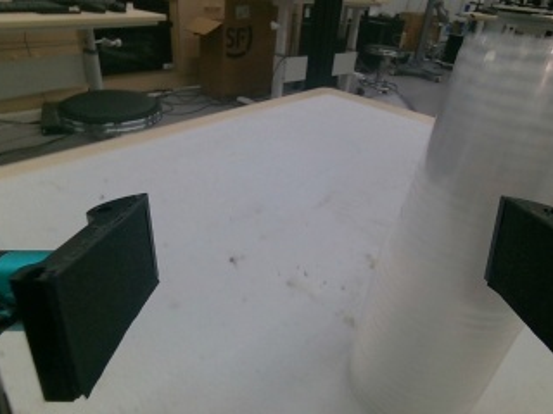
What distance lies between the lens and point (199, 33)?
238.2cm

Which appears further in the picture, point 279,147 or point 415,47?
point 415,47

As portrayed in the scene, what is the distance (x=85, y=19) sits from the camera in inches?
48.81

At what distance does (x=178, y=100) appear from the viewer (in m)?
2.502

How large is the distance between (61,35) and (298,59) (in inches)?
51.00

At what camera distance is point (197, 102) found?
2.520m

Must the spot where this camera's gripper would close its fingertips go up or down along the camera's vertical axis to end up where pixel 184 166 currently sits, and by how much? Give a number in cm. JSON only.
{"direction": "up", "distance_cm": 5.2}

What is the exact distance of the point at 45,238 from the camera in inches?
11.69

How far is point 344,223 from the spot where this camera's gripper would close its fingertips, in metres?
0.248

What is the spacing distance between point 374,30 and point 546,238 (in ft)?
12.757

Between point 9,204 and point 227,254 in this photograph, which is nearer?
point 227,254

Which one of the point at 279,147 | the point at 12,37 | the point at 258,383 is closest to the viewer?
the point at 258,383

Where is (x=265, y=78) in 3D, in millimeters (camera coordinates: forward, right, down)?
(2705, -79, -931)

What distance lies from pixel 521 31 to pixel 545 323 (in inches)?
3.59

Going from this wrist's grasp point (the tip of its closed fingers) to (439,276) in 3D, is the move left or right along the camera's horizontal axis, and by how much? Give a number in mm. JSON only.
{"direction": "right", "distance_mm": 52}

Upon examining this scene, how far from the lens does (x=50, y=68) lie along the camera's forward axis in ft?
5.242

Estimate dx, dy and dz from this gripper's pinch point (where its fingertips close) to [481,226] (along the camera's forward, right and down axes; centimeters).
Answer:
(2.3, 6.2, 0.1)

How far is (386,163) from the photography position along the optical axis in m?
0.490

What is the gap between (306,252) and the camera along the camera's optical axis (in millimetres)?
311

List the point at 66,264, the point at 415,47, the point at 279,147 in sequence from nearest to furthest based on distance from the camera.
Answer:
the point at 66,264 → the point at 279,147 → the point at 415,47

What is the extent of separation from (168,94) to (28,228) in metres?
2.514

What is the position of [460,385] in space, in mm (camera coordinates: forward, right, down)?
(166, 83, 81)

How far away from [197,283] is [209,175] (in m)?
0.172

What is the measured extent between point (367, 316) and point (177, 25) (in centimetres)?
277.0

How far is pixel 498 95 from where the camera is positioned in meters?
0.121

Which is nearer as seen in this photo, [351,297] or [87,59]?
[351,297]

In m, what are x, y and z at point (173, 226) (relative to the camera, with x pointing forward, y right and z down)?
(0.327, -0.089, 0.017)
